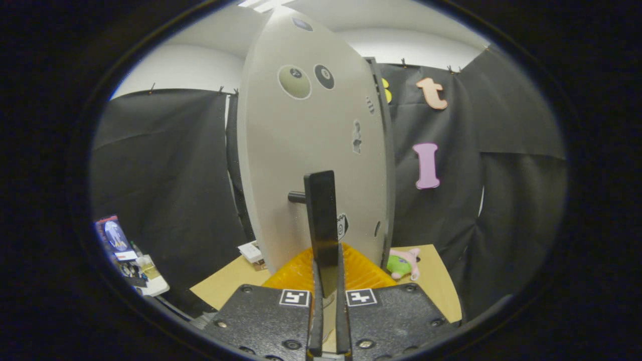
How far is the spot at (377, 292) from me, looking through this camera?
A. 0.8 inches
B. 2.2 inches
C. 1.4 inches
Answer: B
